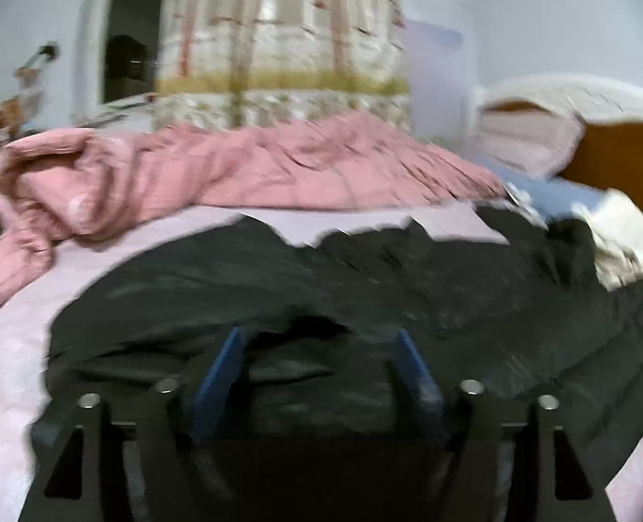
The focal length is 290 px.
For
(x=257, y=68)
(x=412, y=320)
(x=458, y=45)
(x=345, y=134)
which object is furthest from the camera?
(x=458, y=45)

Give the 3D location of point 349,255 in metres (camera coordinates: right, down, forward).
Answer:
(0.035, -0.007, 0.356)

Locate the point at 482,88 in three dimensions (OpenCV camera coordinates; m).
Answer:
(0.897, -0.945, 1.189)

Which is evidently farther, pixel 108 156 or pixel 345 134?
pixel 345 134

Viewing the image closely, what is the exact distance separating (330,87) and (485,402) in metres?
1.287

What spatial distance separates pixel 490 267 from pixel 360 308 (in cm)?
19.6

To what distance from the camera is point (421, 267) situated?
333 mm

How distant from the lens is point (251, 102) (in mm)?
1065

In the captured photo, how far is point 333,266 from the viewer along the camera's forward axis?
1.092 ft

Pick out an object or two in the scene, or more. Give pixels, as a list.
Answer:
- cream garment (626, 232)

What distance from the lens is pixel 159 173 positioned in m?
0.533

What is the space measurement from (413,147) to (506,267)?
511 millimetres

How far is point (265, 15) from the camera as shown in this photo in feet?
2.888

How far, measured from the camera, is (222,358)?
0.092 m

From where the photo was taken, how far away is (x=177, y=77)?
900 mm

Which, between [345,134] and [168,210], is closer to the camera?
[168,210]

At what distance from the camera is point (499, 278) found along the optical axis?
29.8 centimetres

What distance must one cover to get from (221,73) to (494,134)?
3.866ft
